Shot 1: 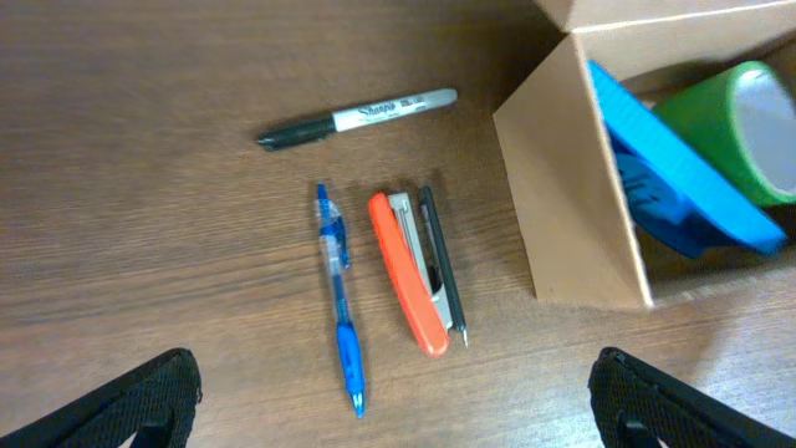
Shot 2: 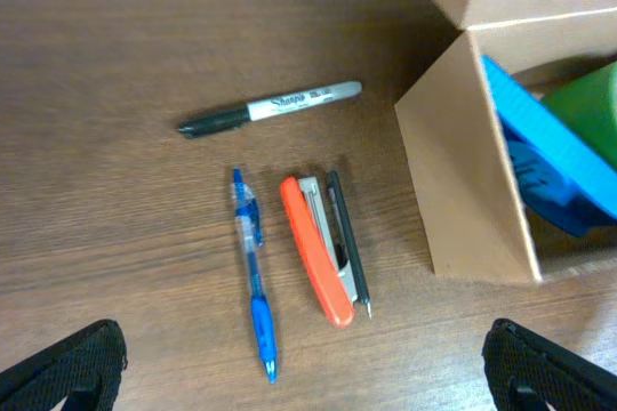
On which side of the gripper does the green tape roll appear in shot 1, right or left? right
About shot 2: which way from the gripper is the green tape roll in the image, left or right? right
